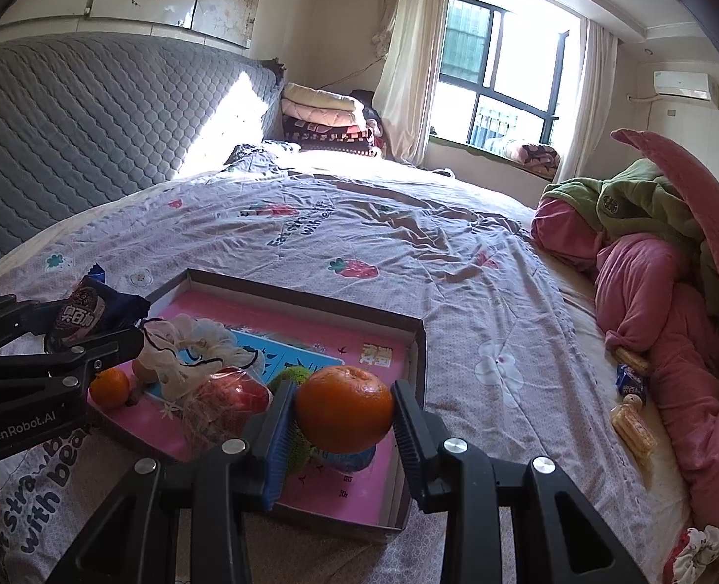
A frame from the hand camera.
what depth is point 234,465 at It's 6.4cm away.
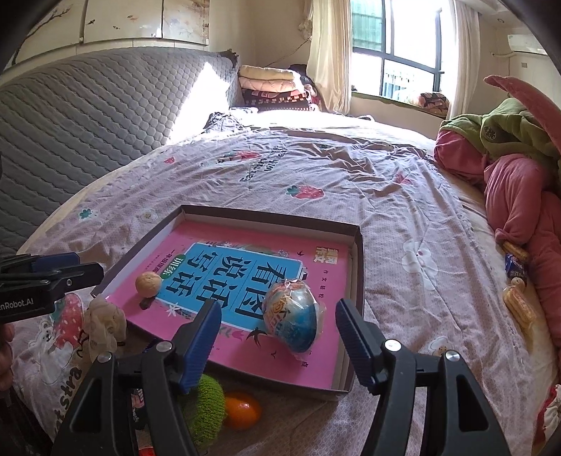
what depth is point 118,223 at It's 34.3cm away.
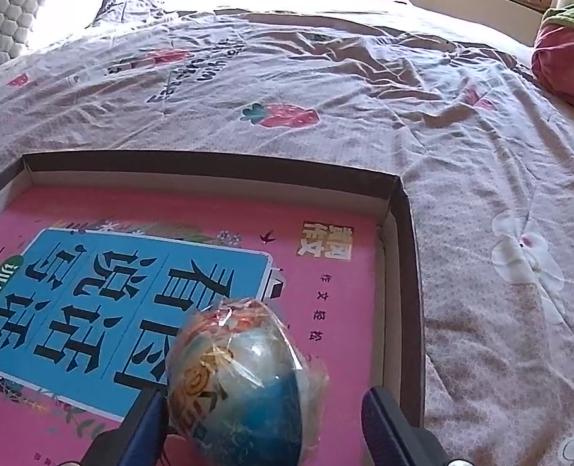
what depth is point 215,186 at It's 25.9cm away.
